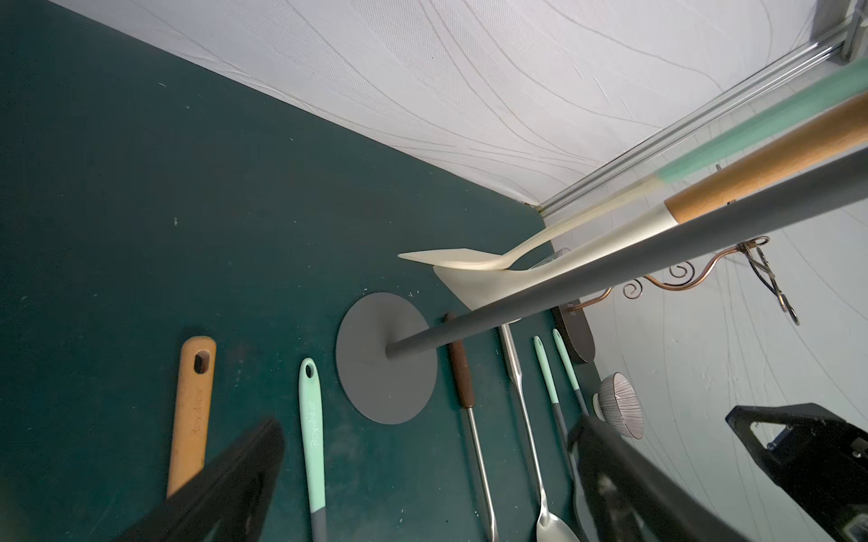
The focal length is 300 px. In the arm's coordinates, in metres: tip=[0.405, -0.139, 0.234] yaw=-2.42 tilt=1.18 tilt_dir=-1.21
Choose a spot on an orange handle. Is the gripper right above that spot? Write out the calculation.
Orange handle: pixel (200, 348)
Going straight down, the gripper lands at: (248, 456)
Offset right in the picture ~ -0.057 m
Offset up in the picture ~ 0.064 m
Picture right, in the arm's axes = (cos(yaw), sin(yaw)) = (cos(-2.42), sin(-2.42)) = (-0.751, -0.661)
Picture up, in the arm's axes = (-sin(yaw), cos(yaw)) = (0.661, -0.751)
Move = offset right * picture right + offset up * picture up = -0.057 * (-0.751, -0.661) + 0.064 * (0.661, -0.751) = (0.085, -0.010) m
Target = tip + move = (0.405, -0.139) + (0.085, -0.010) = (0.490, -0.149) m
Distance to move = sqrt(0.085**2 + (-0.010)**2) = 0.086 m
Lined up (within 0.02 m)? 0.086 >= 0.02, so no
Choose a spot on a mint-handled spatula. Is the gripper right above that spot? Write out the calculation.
Mint-handled spatula: pixel (308, 377)
Going straight down, the gripper lands at: (248, 456)
Offset right in the picture ~ 0.033 m
Offset up in the picture ~ 0.060 m
Picture right, in the arm's axes = (cos(yaw), sin(yaw)) = (cos(-2.42), sin(-2.42)) = (-0.751, -0.661)
Picture up, in the arm's axes = (-sin(yaw), cos(yaw)) = (0.661, -0.751)
Move = offset right * picture right + offset up * picture up = 0.033 * (-0.751, -0.661) + 0.060 * (0.661, -0.751) = (0.015, -0.067) m
Target = tip + move = (0.405, -0.139) + (0.015, -0.067) = (0.420, -0.206) m
Distance to move = sqrt(0.015**2 + (-0.067)**2) = 0.069 m
Lined up (within 0.02 m)? 0.069 >= 0.02, so no
